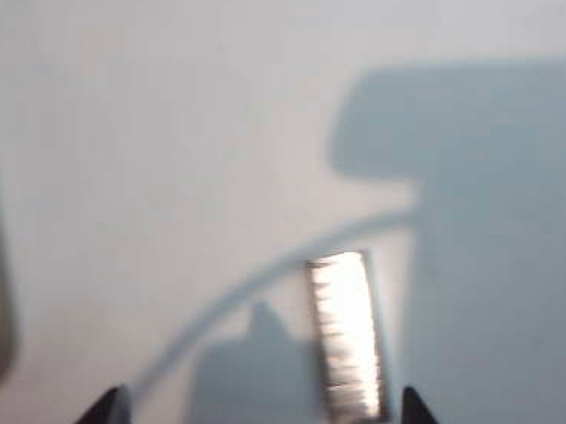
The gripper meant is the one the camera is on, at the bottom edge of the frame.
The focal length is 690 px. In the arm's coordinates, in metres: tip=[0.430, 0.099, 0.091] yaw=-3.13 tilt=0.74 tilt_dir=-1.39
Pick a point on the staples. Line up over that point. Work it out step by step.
Staples: pixel (344, 339)
Where the gripper would land: (325, 355)
Error right in the picture ~ 0.004 m
Error up in the picture ~ 0.004 m
Picture right, in the arm's axes = (cos(yaw), sin(yaw)) = (cos(-3.13), sin(-3.13)) = (-1.000, -0.012)
Picture up, in the arm's axes = (-sin(yaw), cos(yaw)) = (0.012, -1.000)
Move = error right * picture right + error up * picture up = 0.004 * (-1.000, -0.012) + 0.004 * (0.012, -1.000) = (-0.004, -0.004) m
New position = tip + move = (0.430, 0.099) + (-0.004, -0.004) = (0.426, 0.095) m
Distance to move = sqrt((-0.004)**2 + (-0.004)**2) = 0.006 m
Lined up before the move (within 0.02 m)? 0.006 < 0.02, so yes
